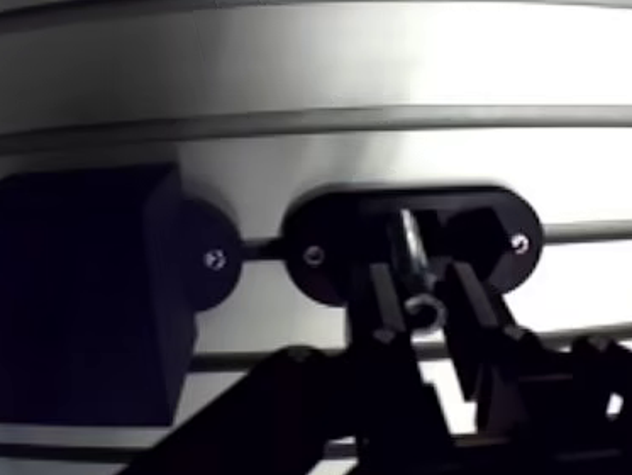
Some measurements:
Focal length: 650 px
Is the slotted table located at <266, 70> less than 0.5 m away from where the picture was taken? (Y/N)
Y.
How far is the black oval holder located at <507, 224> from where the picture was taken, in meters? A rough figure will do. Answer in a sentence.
The estimated depth of the black oval holder located at <507, 224> from the camera is 0.25 m.
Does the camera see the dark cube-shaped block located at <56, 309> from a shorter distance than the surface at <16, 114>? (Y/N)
Y.
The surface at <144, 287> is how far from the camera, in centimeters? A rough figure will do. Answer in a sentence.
Along the camera's viewing axis, the surface at <144, 287> is 19 cm out.
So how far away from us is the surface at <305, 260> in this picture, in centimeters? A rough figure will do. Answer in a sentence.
The distance between the lens and the surface at <305, 260> is 25 cm.
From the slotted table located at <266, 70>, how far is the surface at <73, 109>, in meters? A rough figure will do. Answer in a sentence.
The direct distance between the slotted table located at <266, 70> and the surface at <73, 109> works out to 0.08 m.
